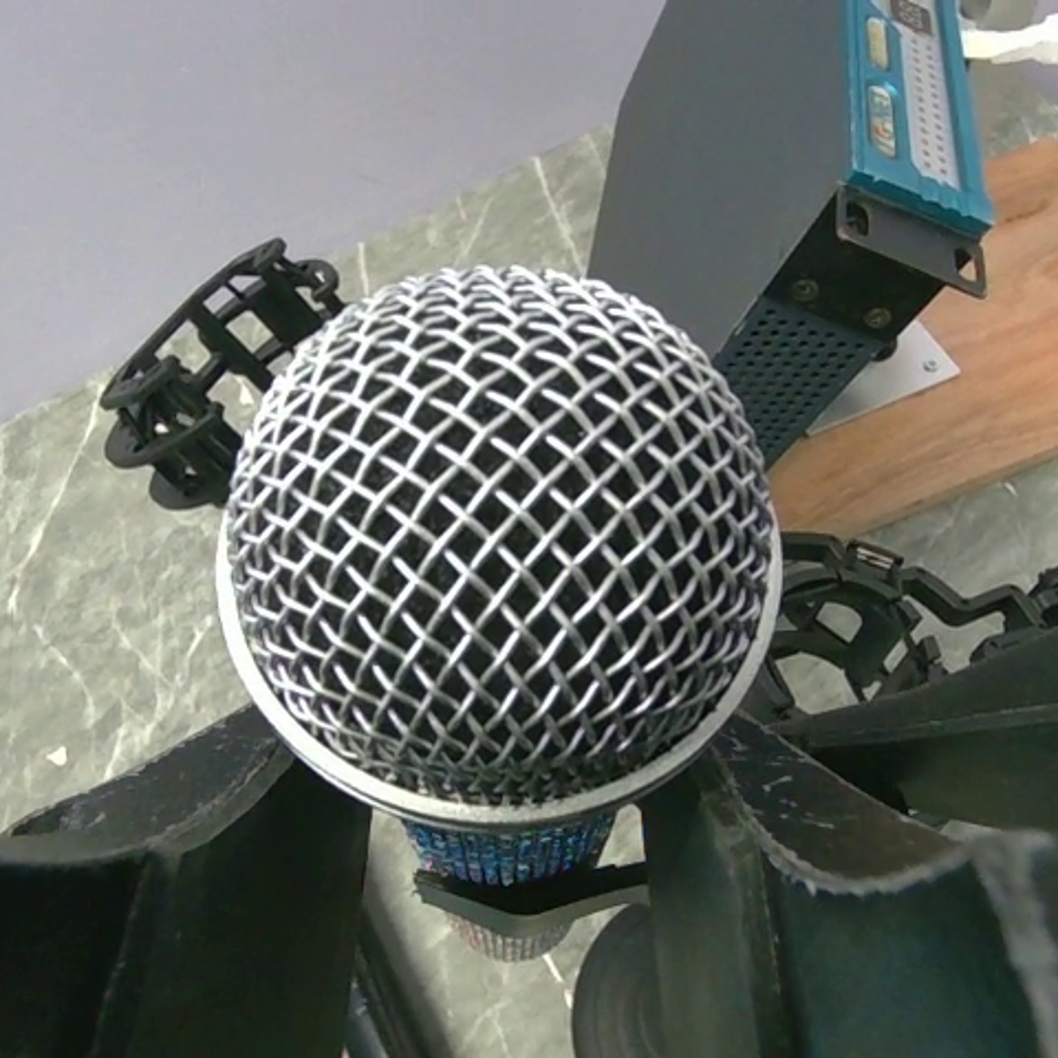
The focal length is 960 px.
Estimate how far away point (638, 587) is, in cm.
8.5
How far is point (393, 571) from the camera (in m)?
0.083
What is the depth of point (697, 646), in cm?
9.0
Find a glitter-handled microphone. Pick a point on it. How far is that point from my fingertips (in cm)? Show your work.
Where the fingertips would meet: at (518, 647), depth ≈ 14.9 cm
Glitter-handled microphone: at (499, 560), depth ≈ 8.3 cm
Forward = object depth - fingertip depth = 8.3 - 14.9 = -6.6 cm
Right of the fingertips ≈ 0.1 cm
Down from the fingertips ≈ -1.5 cm
Total distance = sqrt(forward^2 + right^2 + down^2) = sqrt((-6.6)^2 + 0.1^2 + (-1.5)^2) = 6.8 cm
